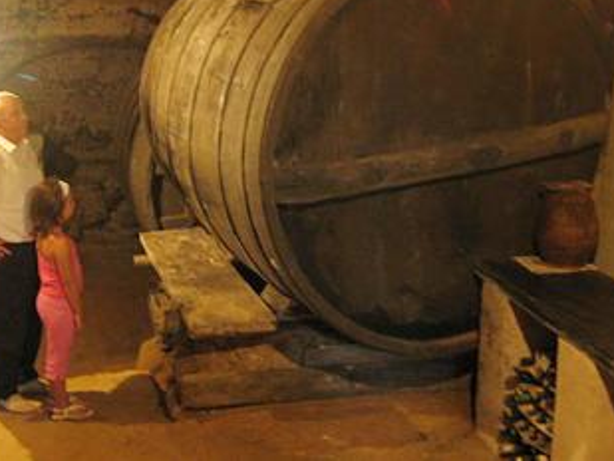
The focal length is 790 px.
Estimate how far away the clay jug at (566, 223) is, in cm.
326.8
